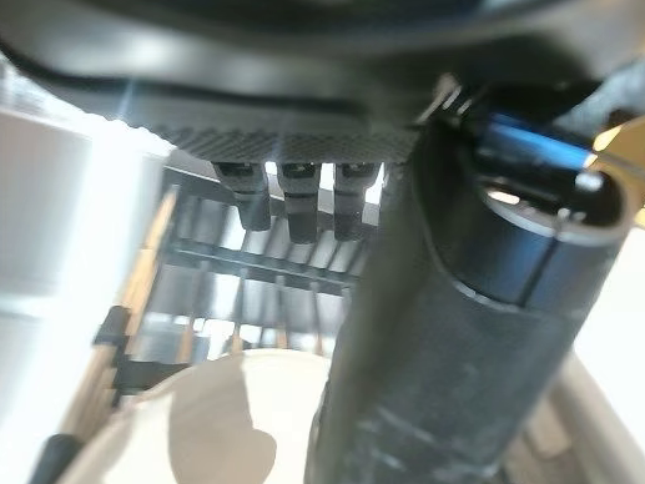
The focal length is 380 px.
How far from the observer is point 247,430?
0.598 ft

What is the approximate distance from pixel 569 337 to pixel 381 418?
0.107 ft

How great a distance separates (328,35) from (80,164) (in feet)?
0.91

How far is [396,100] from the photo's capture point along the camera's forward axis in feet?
0.18

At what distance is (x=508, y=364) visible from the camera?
5.2 centimetres

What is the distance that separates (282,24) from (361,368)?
2.03 inches

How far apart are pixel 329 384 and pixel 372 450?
1.5cm

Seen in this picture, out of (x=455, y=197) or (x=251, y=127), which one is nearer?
(x=455, y=197)

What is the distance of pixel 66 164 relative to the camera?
0.27 m

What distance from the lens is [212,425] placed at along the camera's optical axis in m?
0.17

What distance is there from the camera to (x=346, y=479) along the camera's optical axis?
0.244ft

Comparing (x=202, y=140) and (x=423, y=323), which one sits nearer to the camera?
(x=423, y=323)

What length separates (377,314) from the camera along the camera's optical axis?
61 mm

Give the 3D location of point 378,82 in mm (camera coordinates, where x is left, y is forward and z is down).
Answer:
(-8, 53, -21)

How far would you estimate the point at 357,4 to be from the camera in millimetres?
44

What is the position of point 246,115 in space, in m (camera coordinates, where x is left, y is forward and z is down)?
(0.012, 0.063, -0.020)

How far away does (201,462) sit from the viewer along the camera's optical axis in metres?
0.17

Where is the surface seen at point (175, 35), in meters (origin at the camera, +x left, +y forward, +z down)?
(0.017, 0.047, -0.024)

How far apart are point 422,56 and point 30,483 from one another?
197mm
